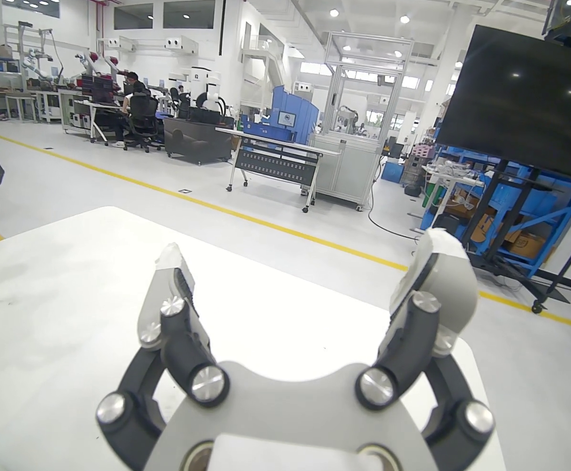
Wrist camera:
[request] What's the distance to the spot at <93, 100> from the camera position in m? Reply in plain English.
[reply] Close to 3.67 m.
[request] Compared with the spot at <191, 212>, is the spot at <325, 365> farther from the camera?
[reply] No.
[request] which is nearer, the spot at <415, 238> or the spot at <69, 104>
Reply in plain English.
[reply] The spot at <415, 238>, it seems.
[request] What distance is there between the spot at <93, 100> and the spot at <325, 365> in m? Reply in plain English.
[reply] I'd say 5.43 m.
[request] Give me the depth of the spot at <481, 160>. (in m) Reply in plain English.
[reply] Looks like 2.39 m.
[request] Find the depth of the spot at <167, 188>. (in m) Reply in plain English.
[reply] It's 2.64 m away.
